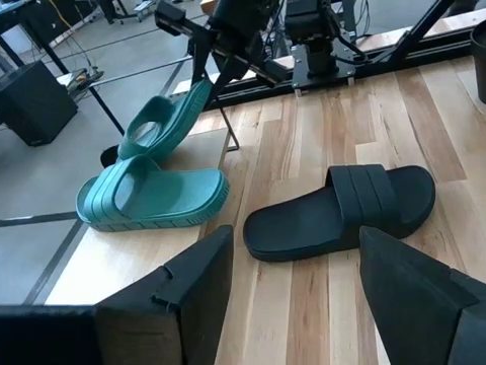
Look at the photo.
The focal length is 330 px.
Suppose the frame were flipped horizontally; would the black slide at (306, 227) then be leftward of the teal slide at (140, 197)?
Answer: yes
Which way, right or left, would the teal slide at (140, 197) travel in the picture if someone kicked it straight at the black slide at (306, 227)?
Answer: right
